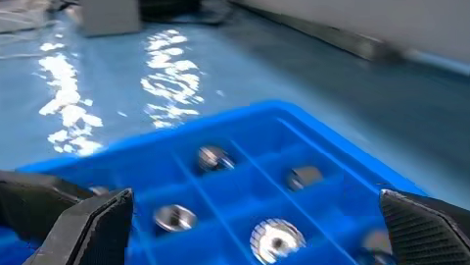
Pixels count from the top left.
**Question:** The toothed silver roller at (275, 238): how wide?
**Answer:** Around 3.3 cm, I'd say.

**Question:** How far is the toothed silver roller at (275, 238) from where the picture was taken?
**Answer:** Somewhere near 25.8 cm.

